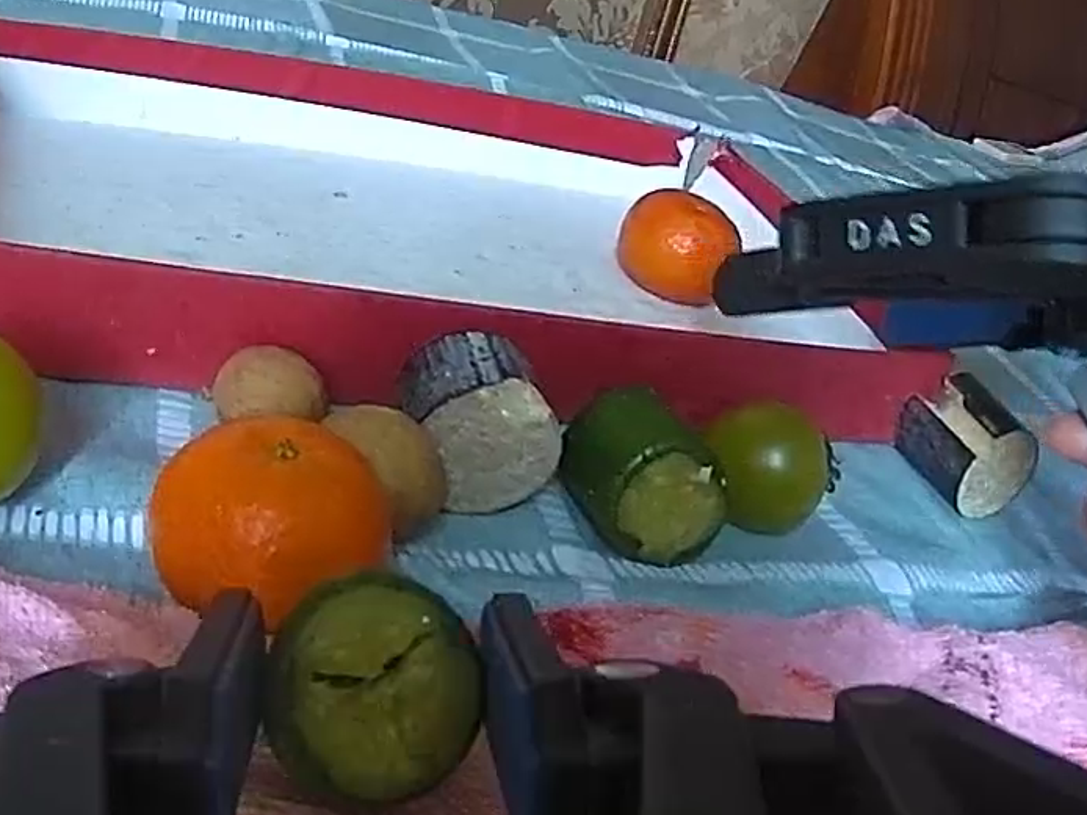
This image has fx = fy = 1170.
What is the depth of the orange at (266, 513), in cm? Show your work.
True span ≈ 4.3 cm
Edges: (160, 579), (361, 455)
Span in the image = √((361 − 160)² + (579 − 455)²) = 236 px
Distance from the camera = focal length × true span / span in the image = 1170 × 4.3 / 236 = 21.3 cm
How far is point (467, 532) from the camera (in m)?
0.259
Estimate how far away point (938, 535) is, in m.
0.311
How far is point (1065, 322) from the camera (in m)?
0.248
